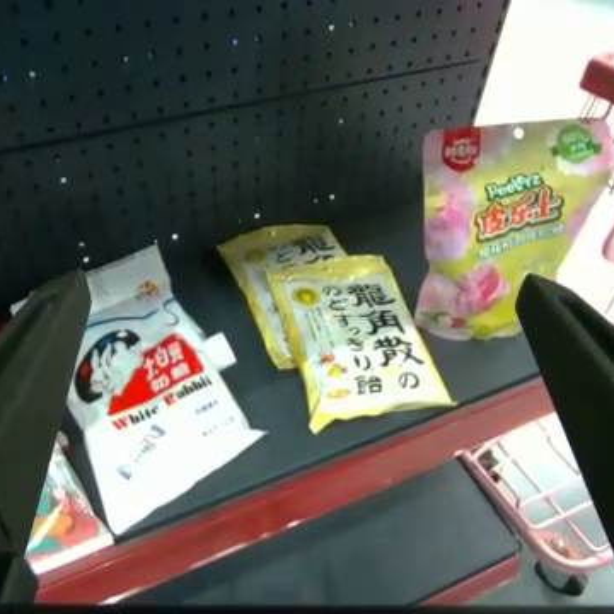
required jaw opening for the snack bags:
12cm
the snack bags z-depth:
52cm
